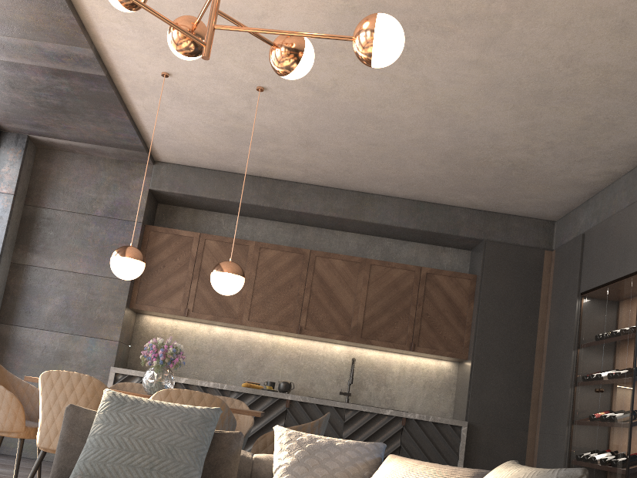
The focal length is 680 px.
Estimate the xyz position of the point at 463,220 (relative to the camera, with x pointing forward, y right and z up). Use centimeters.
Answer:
(691, 145, 18)

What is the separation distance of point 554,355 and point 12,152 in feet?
17.9

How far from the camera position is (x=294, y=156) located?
20.5ft

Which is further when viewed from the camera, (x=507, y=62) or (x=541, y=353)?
(x=541, y=353)

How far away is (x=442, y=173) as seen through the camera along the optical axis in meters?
6.15

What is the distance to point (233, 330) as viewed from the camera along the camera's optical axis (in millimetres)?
7002

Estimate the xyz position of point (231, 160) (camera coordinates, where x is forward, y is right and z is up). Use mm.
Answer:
(6589, -838, 748)

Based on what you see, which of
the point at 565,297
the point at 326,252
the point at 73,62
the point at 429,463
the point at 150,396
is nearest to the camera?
the point at 429,463

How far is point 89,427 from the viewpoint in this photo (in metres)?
2.82

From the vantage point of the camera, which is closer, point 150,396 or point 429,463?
point 429,463

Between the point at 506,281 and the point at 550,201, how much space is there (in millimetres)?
874

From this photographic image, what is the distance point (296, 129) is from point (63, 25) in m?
1.95

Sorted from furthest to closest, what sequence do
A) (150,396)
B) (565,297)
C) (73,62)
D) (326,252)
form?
(326,252)
(565,297)
(73,62)
(150,396)

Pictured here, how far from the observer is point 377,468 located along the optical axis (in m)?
2.88

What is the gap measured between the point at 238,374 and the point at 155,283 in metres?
1.25

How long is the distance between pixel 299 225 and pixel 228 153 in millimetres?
1275

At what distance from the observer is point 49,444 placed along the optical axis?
143 inches

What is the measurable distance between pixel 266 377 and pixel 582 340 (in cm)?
303

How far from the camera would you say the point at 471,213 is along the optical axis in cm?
693

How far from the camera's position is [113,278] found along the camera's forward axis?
21.6 feet

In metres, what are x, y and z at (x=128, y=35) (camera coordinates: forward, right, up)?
(4.56, -1.26, 1.34)

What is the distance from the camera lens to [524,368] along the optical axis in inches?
258

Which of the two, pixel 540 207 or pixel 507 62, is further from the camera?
pixel 540 207
